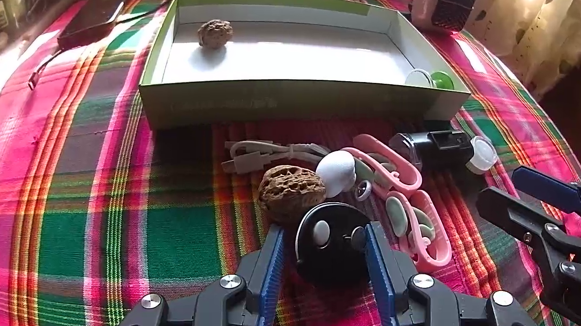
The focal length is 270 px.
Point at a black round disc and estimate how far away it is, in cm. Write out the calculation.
Pixel: (331, 249)
Opposite edges: (329, 284), (334, 201)
Size in the image = √((334 − 329)² + (284 − 201)²) = 83 px
Physical size ≈ 3.6 cm
Distance from the camera = focal length × physical size / size in the image = 270 × 3.6 / 83 = 11.7 cm
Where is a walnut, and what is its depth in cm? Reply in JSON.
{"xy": [214, 33], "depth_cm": 18.4}
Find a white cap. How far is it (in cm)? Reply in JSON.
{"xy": [482, 156], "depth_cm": 18.3}
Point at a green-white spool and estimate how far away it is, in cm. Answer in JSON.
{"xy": [430, 79], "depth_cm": 19.2}
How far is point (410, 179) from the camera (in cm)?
15.2
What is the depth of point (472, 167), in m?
0.189
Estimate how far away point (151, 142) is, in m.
0.138
